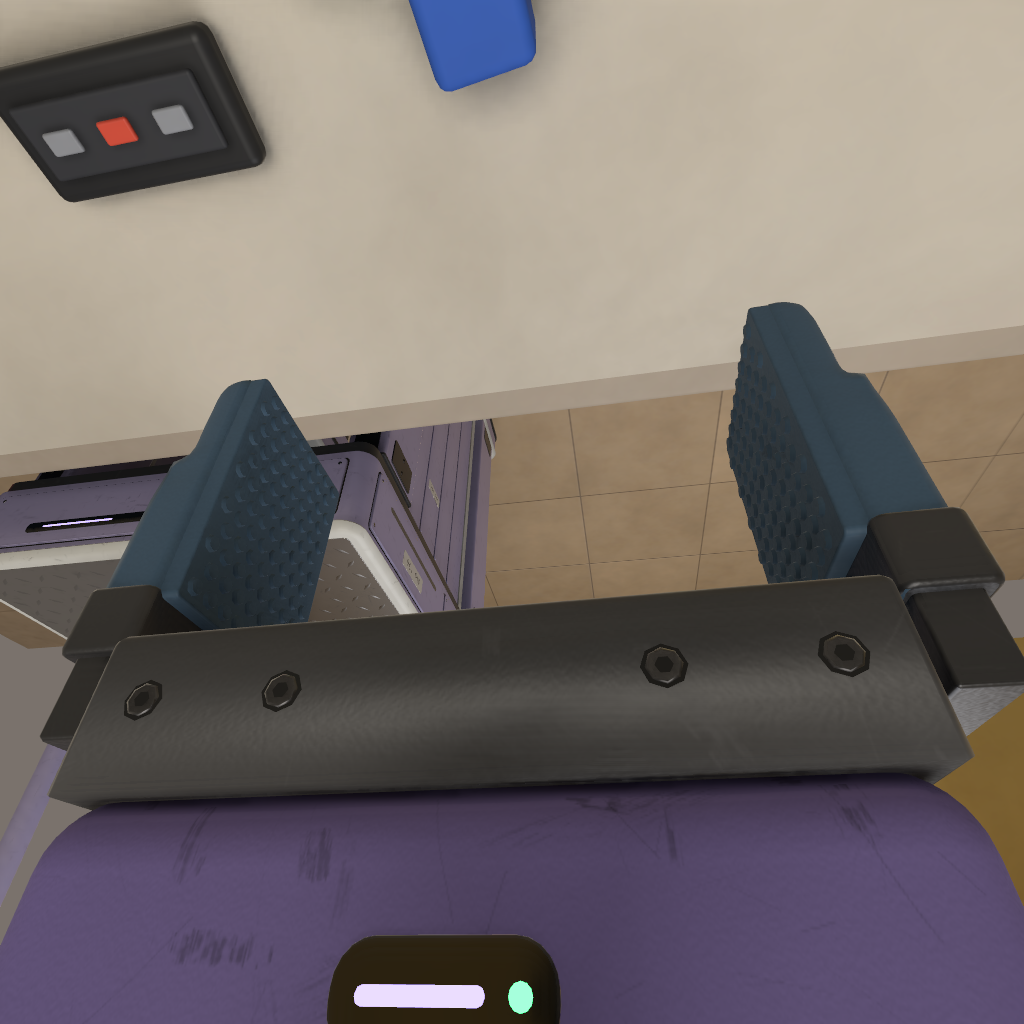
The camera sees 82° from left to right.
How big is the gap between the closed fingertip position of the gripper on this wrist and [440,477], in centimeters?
104.1

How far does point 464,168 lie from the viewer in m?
0.42

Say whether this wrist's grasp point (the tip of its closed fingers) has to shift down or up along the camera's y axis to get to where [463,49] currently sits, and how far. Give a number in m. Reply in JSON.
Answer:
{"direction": "up", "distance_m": 0.231}

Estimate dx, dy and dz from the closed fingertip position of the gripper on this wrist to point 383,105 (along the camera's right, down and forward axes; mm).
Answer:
(-86, -251, 265)

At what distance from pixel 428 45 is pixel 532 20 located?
2.40 inches

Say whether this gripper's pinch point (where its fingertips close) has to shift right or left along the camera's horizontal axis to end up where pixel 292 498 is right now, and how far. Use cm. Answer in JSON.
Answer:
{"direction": "left", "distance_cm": 4.7}

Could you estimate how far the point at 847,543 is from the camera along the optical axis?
7.8cm

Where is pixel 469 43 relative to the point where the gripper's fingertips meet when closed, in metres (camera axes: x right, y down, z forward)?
(-0.023, -0.233, 0.190)

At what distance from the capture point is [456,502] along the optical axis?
127.0cm

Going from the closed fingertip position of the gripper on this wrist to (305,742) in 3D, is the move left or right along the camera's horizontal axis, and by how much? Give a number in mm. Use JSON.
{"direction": "left", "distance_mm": 22}

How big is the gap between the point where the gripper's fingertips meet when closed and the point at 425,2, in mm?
304

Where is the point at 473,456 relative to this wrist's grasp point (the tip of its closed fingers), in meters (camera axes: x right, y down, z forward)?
(-0.096, -0.117, 1.343)

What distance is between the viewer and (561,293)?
503 mm

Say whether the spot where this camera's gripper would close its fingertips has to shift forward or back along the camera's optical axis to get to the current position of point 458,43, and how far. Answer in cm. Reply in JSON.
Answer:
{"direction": "forward", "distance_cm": 19.0}

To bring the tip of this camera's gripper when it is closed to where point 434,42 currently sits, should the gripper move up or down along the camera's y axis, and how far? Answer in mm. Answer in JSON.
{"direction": "up", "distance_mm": 233}

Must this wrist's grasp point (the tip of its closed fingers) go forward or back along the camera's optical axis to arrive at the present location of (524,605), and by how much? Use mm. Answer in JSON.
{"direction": "back", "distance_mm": 60}

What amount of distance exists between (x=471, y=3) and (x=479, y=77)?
0.107 ft

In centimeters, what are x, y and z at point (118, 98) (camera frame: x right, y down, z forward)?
(-24.7, -26.0, 37.0)

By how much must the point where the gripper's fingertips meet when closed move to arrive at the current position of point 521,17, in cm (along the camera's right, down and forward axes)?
(0.5, -24.0, 18.2)

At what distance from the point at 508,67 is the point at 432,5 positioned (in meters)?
0.05
